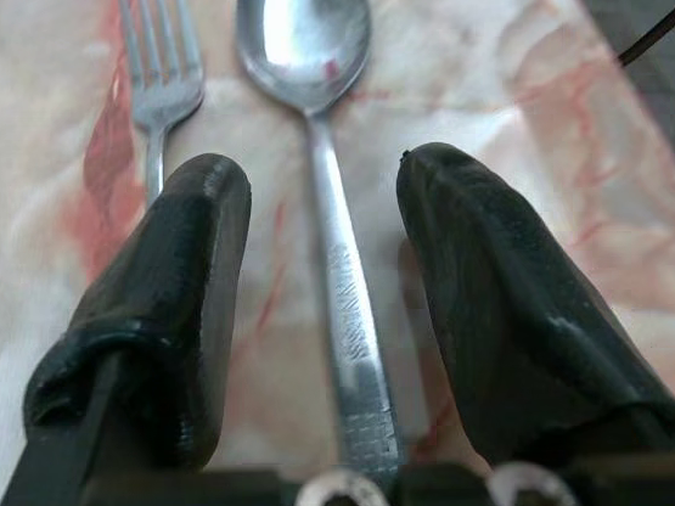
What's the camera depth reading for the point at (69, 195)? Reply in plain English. Measured from the camera, the point at (69, 195) is 13.7 cm away.
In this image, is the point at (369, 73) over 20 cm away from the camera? No.
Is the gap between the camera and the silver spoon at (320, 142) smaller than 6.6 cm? No.
